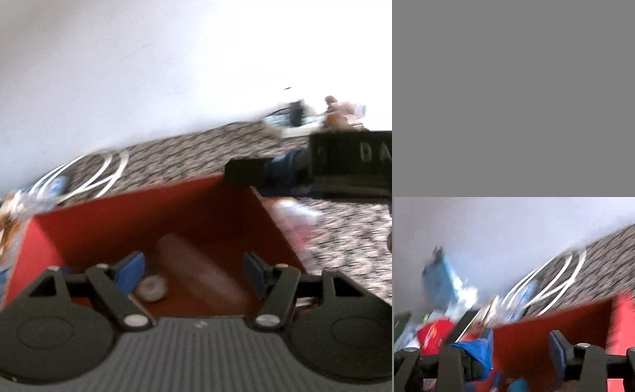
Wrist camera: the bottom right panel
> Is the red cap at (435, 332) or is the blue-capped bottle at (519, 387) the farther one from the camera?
the red cap
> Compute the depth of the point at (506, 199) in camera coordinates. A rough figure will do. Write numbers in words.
twenty-six inches
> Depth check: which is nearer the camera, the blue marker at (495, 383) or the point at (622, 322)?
the point at (622, 322)
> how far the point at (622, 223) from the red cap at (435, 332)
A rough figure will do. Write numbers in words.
twenty-seven inches
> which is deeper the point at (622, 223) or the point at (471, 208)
the point at (471, 208)
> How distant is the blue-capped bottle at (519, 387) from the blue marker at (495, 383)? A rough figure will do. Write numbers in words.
three inches
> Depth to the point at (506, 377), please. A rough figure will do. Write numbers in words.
sixteen inches
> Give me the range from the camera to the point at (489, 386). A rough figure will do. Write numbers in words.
sixteen inches
